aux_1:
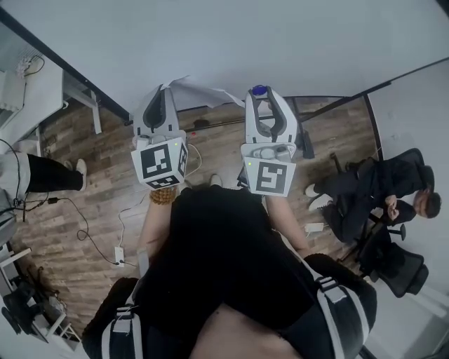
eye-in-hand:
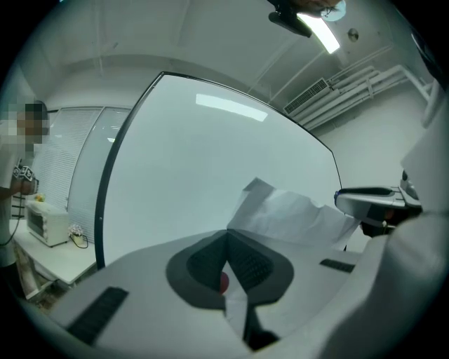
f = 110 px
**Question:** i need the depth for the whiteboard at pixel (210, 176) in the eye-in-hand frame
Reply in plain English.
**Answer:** The whiteboard at pixel (210, 176) in the eye-in-hand frame sits about 21.7 centimetres away.

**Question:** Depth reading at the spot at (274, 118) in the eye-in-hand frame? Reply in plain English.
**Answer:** Depth: 36.5 centimetres.

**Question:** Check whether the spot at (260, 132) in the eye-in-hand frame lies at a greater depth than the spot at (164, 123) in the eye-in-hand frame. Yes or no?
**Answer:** Yes.

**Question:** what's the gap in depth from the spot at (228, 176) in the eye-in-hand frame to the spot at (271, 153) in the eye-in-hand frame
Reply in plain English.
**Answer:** By about 6.8 centimetres.

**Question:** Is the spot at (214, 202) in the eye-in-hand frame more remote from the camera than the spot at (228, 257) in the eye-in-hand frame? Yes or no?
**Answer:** Yes.

